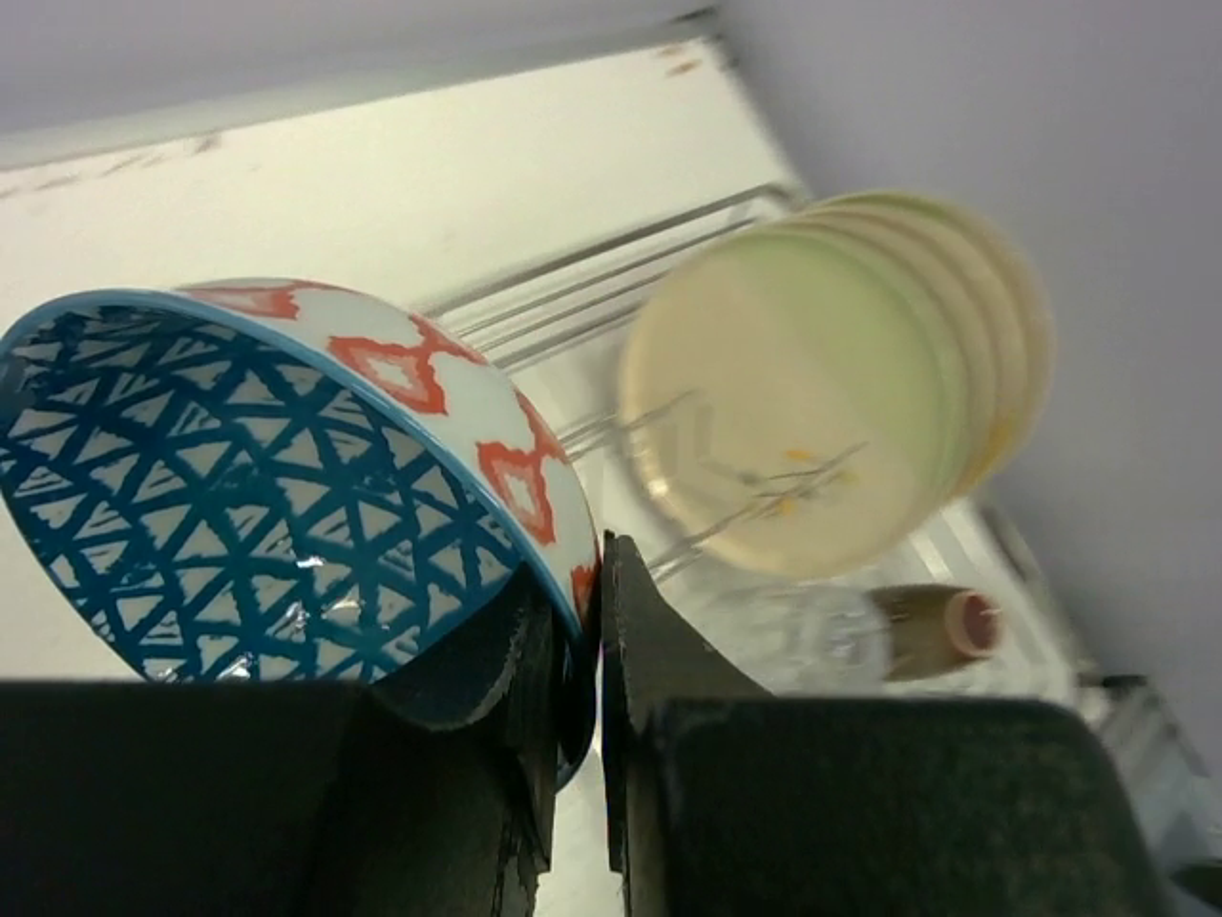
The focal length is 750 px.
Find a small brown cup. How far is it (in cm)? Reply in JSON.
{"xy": [936, 629], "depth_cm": 45.6}
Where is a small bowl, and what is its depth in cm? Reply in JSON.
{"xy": [268, 476], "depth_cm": 16.5}
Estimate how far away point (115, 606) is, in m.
0.156
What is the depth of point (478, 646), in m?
0.092
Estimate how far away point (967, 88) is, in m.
0.561
